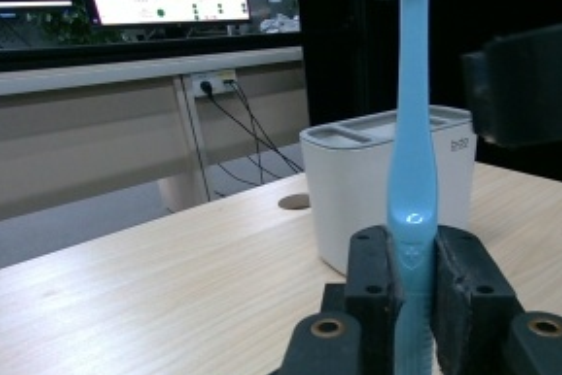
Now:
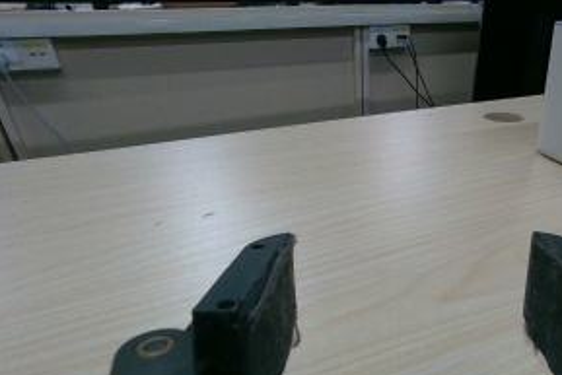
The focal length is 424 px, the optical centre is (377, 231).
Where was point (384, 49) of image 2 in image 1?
[210, 96]
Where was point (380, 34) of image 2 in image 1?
[203, 80]
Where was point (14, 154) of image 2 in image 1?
out of view
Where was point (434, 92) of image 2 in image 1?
[273, 132]
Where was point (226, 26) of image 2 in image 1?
[2, 89]
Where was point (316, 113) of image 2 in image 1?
[144, 172]
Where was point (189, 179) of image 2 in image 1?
out of view
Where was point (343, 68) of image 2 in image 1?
[167, 121]
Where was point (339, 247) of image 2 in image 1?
out of view
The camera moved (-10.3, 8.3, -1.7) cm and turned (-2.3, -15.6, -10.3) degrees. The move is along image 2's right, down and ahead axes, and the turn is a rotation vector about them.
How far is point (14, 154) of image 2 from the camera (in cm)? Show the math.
Same point in image 1: out of view, so can't triangulate
Depth by eye: about 127.6 cm
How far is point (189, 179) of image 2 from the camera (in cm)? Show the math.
Same point in image 1: out of view, so can't triangulate
Depth by eye: about 34.6 cm
